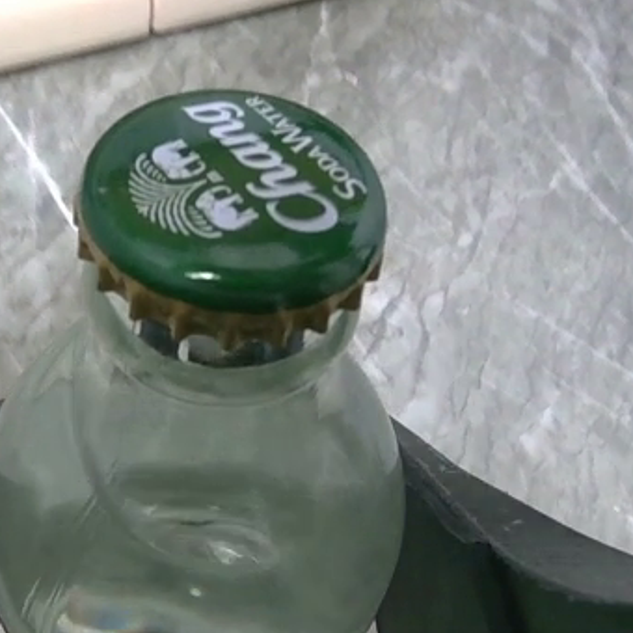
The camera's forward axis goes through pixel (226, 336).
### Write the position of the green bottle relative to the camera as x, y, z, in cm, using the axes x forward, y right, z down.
[9.2, -0.4, 1.8]

